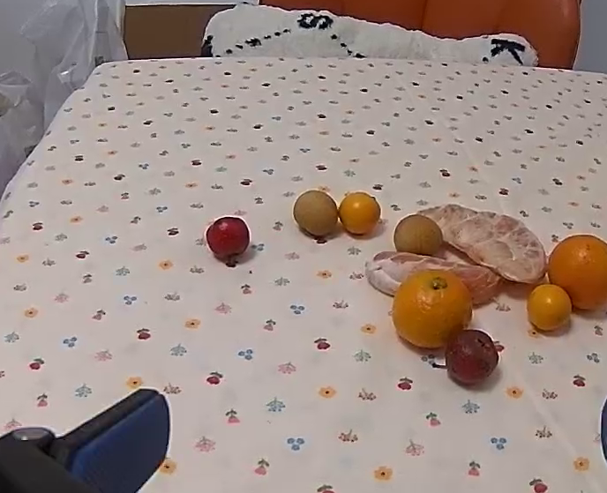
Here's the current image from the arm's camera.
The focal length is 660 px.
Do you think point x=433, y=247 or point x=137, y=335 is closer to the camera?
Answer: Point x=137, y=335.
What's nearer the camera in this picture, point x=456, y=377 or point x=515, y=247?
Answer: Point x=456, y=377.
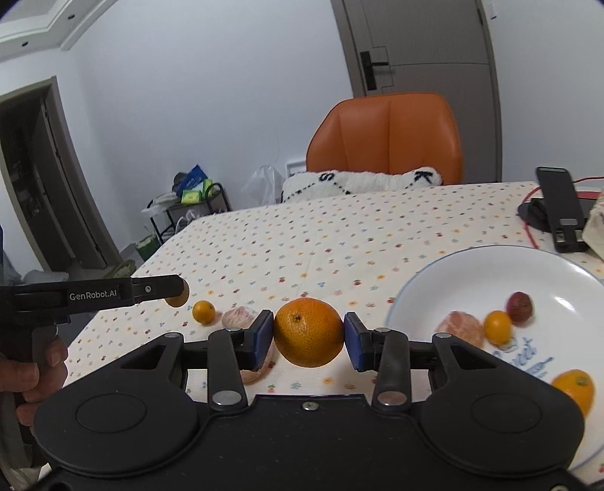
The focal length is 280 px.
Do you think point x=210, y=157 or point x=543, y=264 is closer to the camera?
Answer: Point x=543, y=264.
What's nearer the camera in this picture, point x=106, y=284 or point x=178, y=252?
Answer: Point x=106, y=284.
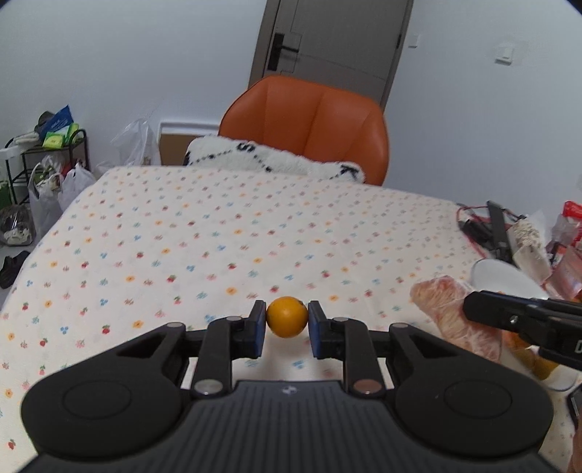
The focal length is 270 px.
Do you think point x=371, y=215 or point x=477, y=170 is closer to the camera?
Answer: Point x=371, y=215.
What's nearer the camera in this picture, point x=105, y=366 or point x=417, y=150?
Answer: Point x=105, y=366.
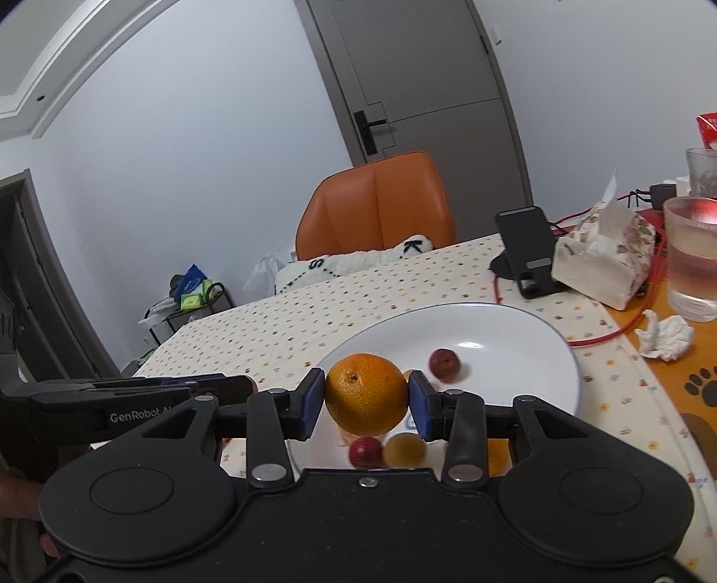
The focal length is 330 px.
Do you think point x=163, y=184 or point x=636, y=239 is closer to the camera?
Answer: Point x=636, y=239.
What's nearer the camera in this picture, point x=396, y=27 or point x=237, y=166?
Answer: Point x=396, y=27.
